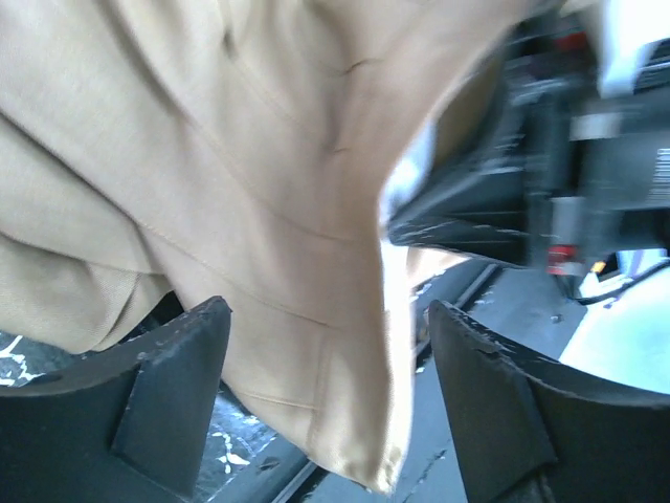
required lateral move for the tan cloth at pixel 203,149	left
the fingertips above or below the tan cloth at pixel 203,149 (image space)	below
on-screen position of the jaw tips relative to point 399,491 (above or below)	above
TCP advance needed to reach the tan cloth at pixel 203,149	0.064 metres
